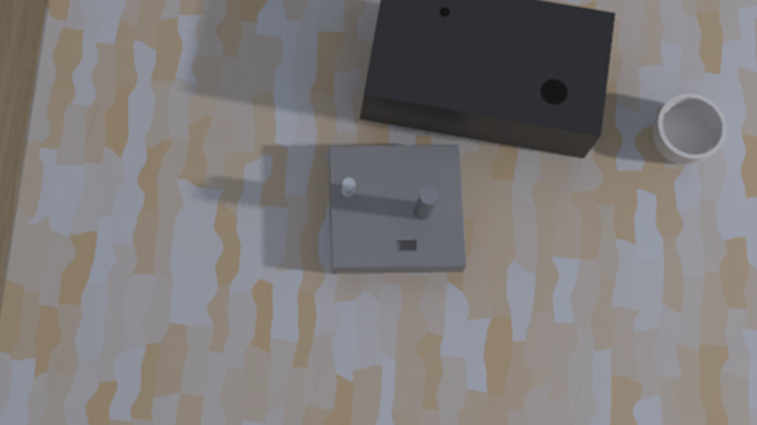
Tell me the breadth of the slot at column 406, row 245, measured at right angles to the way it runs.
7 mm
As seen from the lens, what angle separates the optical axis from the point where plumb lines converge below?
14°
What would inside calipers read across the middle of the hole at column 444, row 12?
7 mm
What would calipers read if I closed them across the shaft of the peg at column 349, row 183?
7 mm
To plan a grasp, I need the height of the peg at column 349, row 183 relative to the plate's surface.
17 mm
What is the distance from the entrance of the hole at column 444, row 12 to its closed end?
12 mm
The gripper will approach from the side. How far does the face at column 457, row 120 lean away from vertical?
0°
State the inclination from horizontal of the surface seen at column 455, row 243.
0°
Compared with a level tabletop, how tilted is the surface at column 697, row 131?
0°
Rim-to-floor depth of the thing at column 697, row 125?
16 mm
